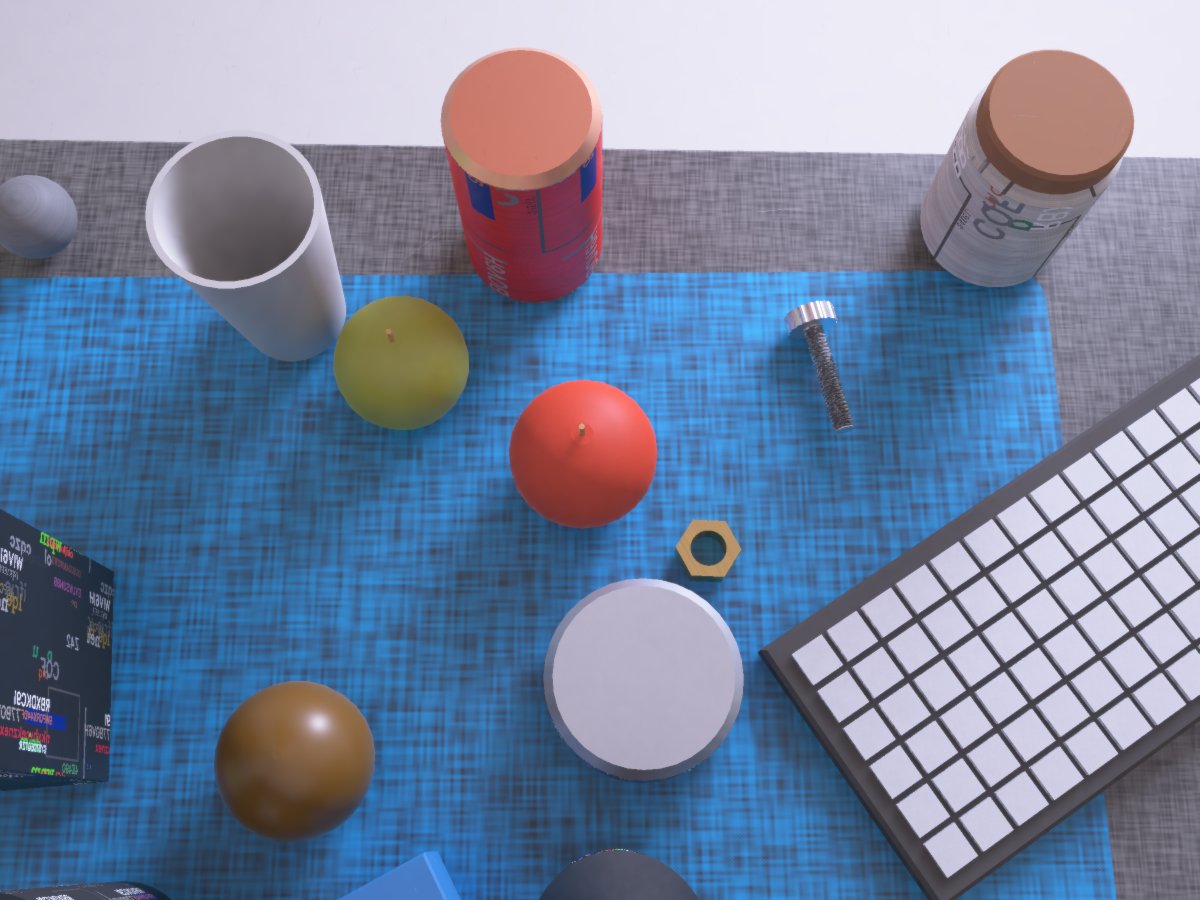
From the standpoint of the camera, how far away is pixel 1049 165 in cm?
53.2

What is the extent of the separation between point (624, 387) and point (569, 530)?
75 mm

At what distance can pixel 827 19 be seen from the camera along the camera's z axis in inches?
68.92

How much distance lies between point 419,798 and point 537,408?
0.583 feet

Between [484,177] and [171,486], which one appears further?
[171,486]

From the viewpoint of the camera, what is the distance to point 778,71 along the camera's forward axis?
68.00 inches

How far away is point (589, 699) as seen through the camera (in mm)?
541

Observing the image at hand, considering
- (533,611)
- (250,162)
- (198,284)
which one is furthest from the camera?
(533,611)

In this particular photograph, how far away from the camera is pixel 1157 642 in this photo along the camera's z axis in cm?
56.6

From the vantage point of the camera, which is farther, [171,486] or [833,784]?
[171,486]

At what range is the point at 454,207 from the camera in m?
0.648

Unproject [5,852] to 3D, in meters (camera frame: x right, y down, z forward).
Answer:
(-0.257, 0.174, 0.557)

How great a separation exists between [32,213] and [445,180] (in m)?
0.195

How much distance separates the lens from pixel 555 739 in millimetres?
571

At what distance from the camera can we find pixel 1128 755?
555 millimetres

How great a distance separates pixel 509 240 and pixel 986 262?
224mm

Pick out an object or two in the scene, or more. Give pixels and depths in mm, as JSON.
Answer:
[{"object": "can", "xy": [643, 680], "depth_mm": 544}]

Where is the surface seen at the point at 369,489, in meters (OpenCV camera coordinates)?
(-0.108, 0.018, 0.604)
